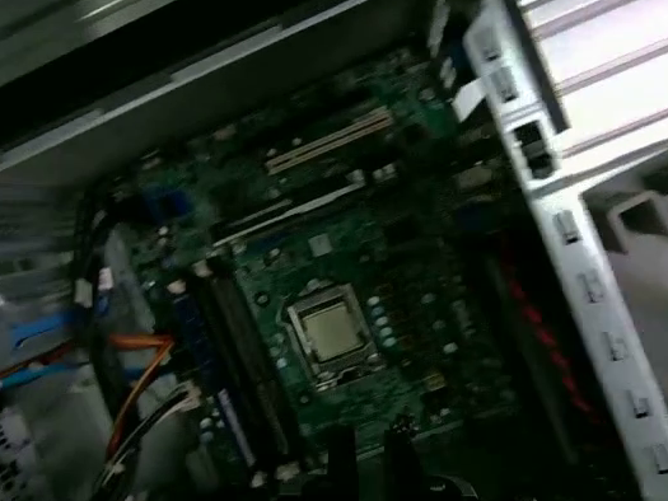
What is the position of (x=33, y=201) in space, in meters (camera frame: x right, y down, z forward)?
(-0.185, -0.030, 0.309)

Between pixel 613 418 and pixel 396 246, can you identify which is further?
pixel 396 246

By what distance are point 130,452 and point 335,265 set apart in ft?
0.565

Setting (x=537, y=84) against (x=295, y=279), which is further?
(x=295, y=279)

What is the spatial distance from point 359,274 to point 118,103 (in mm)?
189

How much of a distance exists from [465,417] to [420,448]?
1.46 inches

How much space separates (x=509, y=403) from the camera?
13.23 inches

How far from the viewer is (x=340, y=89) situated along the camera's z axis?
0.326m

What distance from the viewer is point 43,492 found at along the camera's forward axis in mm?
393

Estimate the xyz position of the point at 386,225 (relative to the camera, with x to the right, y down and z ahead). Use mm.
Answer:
(34, -16, 332)

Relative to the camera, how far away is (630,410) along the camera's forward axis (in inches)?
6.91

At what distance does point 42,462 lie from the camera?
398mm

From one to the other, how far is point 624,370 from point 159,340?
262 millimetres

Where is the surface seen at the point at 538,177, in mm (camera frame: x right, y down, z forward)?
(71, -25, 173)

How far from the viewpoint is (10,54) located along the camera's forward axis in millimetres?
354

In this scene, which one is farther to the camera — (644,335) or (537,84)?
(644,335)

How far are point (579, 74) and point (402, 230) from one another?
152 millimetres

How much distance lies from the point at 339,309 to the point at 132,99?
0.193 meters

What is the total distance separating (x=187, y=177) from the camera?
34.1 cm

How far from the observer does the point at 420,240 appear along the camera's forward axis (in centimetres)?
33.1

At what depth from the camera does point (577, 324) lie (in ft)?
0.583
